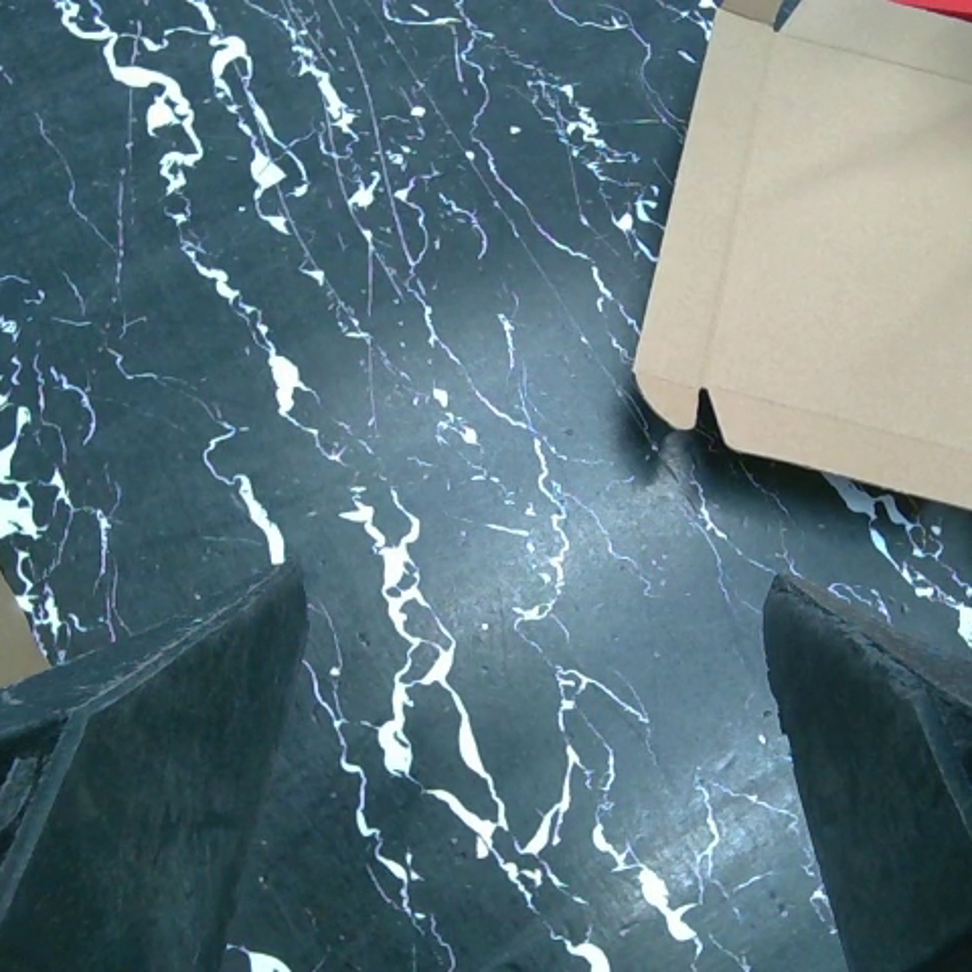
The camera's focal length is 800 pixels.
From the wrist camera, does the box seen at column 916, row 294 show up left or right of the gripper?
Right.
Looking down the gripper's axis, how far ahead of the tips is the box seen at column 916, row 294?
~20.4 centimetres.
